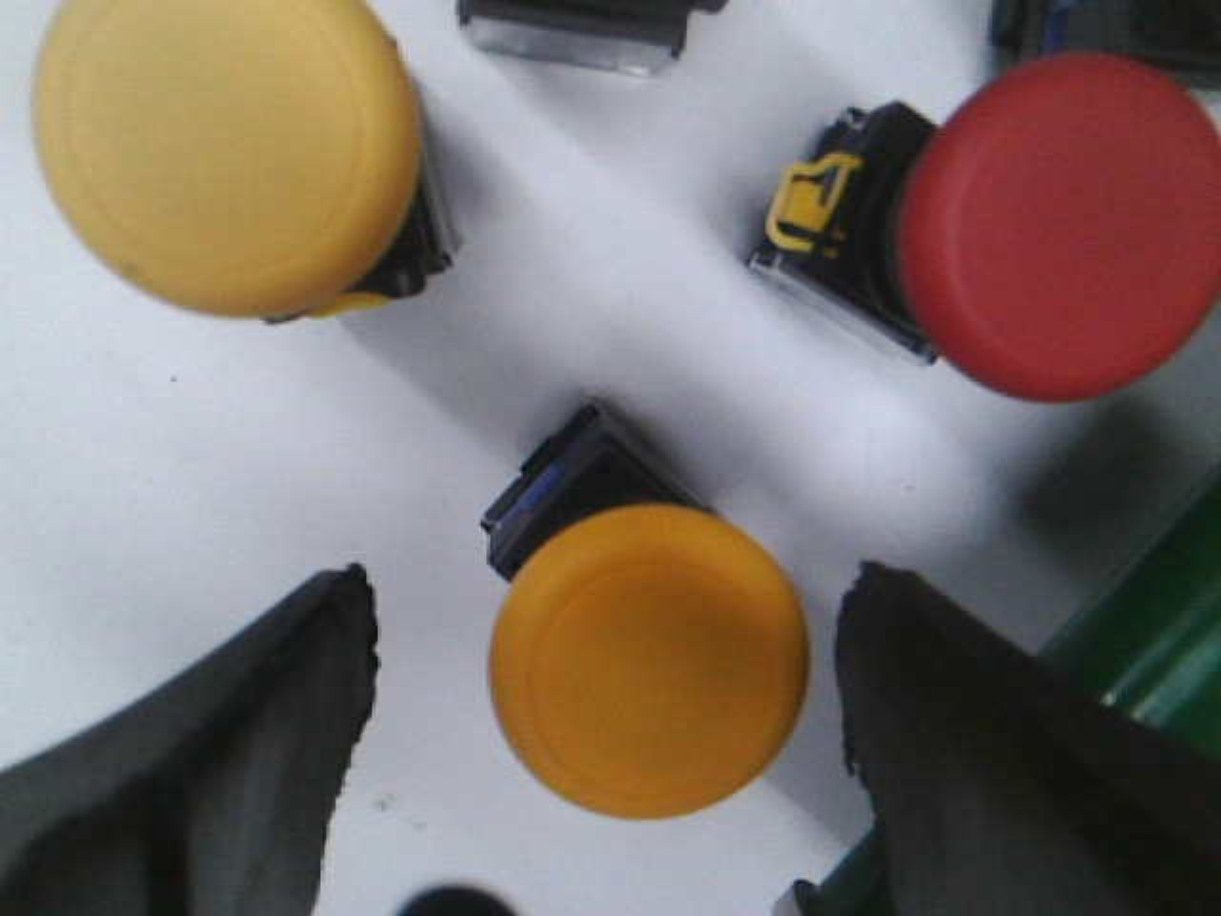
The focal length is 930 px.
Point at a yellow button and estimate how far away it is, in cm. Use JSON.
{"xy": [651, 653], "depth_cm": 10.8}
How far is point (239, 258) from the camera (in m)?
0.097
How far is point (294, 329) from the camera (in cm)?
17.3
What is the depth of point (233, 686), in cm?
8.7
